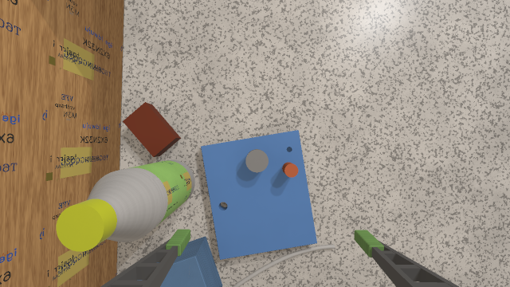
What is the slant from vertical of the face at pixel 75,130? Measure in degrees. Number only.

0

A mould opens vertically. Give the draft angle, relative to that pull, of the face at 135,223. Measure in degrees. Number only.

30

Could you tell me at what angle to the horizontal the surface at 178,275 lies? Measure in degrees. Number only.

0

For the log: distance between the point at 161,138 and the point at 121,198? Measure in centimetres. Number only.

12.0

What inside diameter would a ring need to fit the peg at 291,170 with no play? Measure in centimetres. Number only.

1.6

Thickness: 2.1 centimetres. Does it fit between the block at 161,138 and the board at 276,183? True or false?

true

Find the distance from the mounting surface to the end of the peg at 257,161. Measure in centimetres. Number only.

1.7

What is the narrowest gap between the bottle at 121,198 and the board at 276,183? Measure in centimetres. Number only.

1.9

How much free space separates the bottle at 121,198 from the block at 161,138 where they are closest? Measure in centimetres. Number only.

0.8

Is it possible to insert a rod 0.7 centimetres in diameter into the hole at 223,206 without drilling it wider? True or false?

true

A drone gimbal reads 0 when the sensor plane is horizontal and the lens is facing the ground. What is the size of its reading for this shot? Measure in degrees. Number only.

0

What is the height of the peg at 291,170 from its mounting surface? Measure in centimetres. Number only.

2.1

